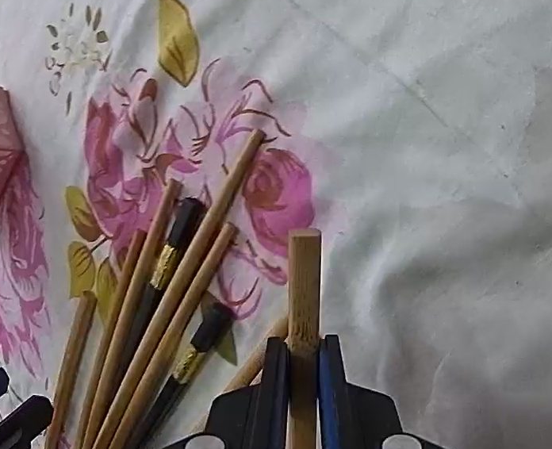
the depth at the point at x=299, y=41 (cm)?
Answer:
16.4 centimetres
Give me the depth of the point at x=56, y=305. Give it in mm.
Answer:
260 millimetres
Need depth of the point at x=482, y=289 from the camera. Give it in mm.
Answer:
130 millimetres
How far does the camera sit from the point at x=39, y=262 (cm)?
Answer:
27.1 centimetres
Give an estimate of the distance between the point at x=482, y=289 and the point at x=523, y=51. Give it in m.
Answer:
0.070 metres
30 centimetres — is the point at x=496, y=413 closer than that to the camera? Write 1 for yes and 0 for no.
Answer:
1
